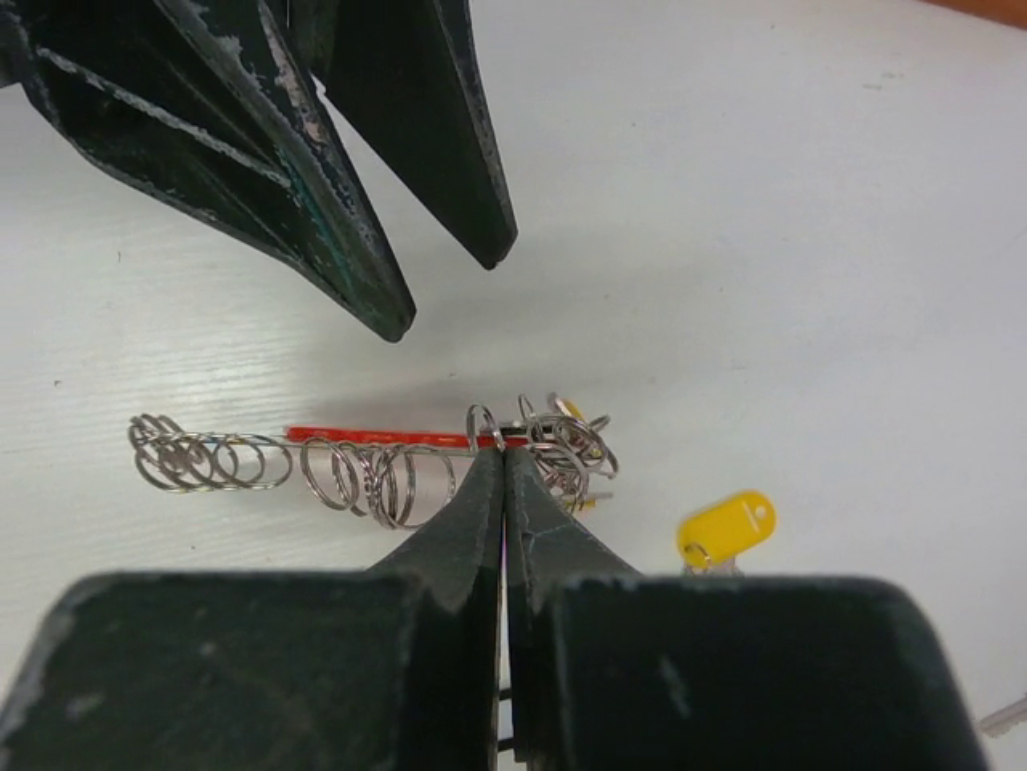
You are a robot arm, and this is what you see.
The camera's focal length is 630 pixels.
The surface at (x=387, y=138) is 0.135 m above the table.
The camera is 0.268 m above the table.
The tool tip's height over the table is 0.119 m.
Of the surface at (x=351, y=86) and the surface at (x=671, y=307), the surface at (x=671, y=307) is lower.
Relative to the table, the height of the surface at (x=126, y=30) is 0.163 m.
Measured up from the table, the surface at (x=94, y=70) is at 0.163 m.
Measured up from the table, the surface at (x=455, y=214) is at 0.132 m.
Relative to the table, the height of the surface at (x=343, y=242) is 0.156 m.
